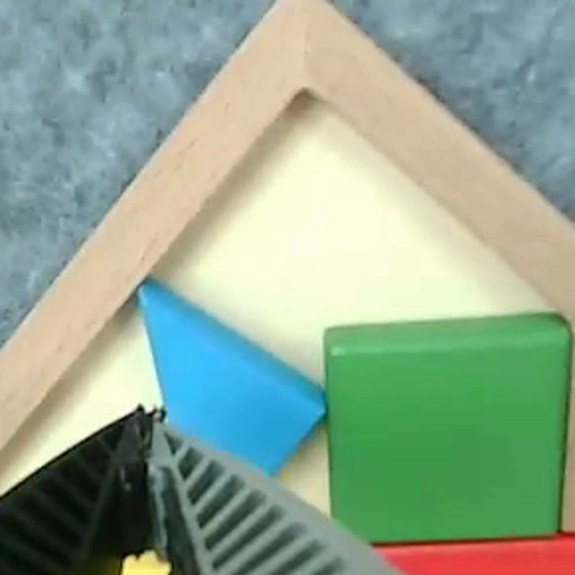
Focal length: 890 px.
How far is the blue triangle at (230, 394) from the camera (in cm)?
13.8
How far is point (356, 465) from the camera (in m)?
0.140
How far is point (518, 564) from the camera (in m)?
0.144
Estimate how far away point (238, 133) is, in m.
0.126
